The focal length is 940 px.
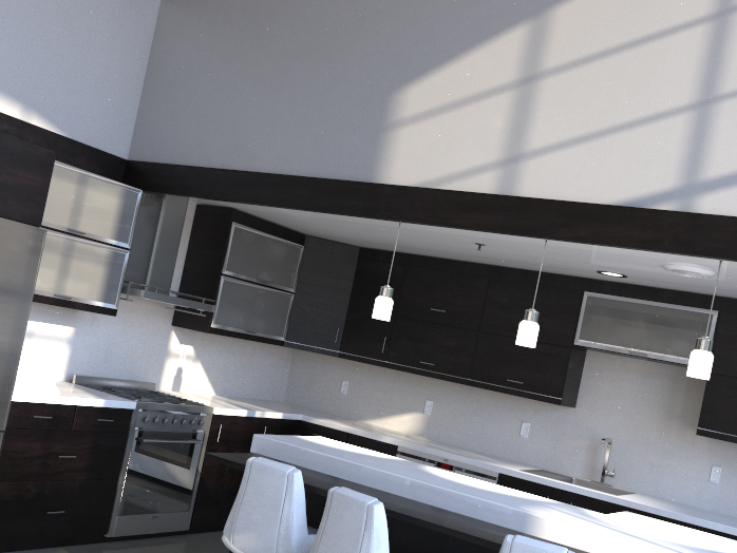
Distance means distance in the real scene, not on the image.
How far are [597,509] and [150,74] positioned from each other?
4066 millimetres

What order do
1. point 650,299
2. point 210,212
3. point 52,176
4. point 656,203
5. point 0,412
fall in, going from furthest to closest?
point 210,212, point 650,299, point 52,176, point 0,412, point 656,203

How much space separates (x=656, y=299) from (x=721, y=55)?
228cm

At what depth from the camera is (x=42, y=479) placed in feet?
16.9

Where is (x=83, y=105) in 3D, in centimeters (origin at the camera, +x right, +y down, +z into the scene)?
(-178, -107, 589)

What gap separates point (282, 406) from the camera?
296 inches

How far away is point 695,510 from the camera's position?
6.05m

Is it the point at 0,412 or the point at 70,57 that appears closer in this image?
the point at 0,412

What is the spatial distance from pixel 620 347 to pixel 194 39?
3.48m

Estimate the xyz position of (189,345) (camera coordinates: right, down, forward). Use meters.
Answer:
(-1.35, 0.52, 7.00)

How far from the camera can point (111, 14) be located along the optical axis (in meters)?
5.99

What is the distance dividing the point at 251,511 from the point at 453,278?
3537 mm

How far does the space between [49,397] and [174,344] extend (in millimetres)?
1805

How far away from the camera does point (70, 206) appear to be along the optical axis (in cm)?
546

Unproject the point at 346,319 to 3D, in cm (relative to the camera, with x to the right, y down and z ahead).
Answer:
(-17, 35, 753)

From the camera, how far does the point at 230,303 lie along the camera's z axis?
6.79 metres

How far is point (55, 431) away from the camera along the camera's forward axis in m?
5.17

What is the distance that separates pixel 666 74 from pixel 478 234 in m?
1.50

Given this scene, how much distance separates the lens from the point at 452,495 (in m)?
4.05

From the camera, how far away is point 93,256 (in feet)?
18.5

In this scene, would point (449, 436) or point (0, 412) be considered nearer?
point (0, 412)

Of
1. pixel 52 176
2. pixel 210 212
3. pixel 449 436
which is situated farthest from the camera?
pixel 449 436
